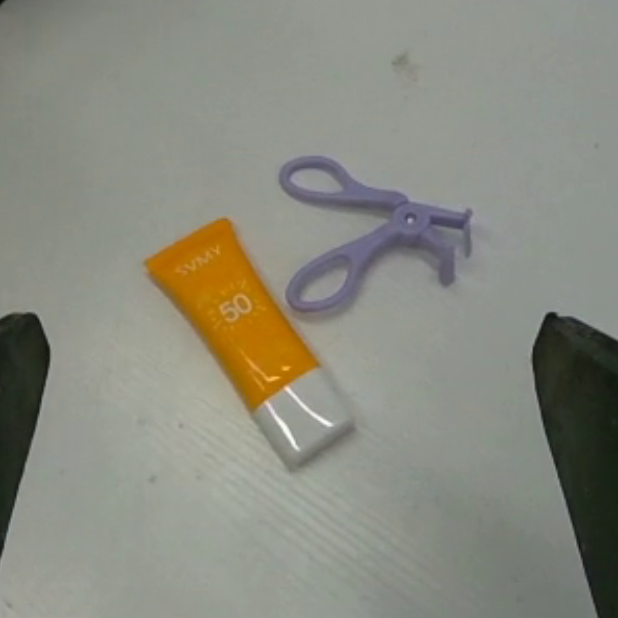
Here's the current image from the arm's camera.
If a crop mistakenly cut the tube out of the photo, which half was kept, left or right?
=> right
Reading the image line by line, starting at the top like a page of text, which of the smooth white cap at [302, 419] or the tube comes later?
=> the smooth white cap
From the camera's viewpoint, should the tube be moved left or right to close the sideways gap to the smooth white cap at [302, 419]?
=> right
